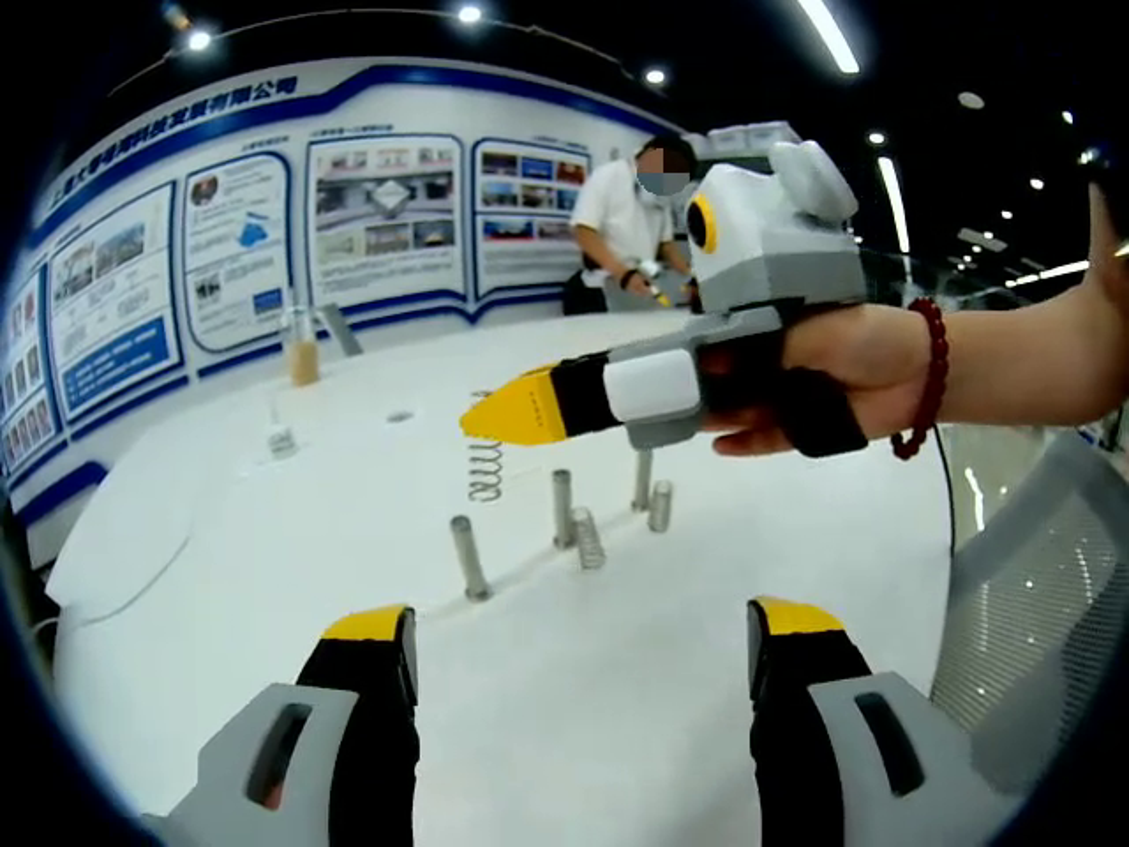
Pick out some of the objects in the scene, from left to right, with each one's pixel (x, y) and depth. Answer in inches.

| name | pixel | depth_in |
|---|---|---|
| metal rod | [477, 588] | 8.0 |
| metal rod | [561, 479] | 9.0 |
| metal rod | [591, 553] | 9.6 |
| metal rod | [644, 457] | 10.7 |
| metal rod | [658, 517] | 10.5 |

